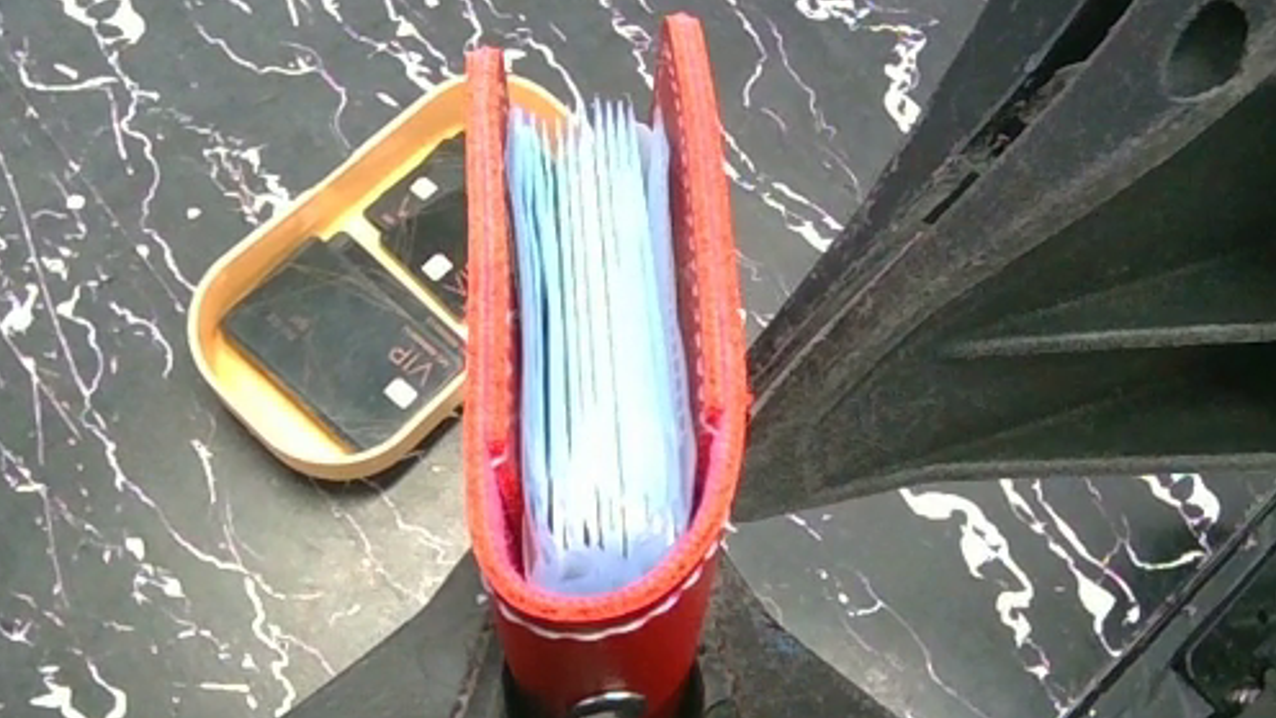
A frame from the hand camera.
<question>Suppose the image were accidentally flipped left-to-right. On which side of centre would the dark card seen at (333, 325) then be, left or right?</question>
<answer>Right.</answer>
<question>Laying a cloth over one half of the frame, left or right, which half leaves the dark card seen at (333, 325) uncovered?</question>
<answer>Right.</answer>
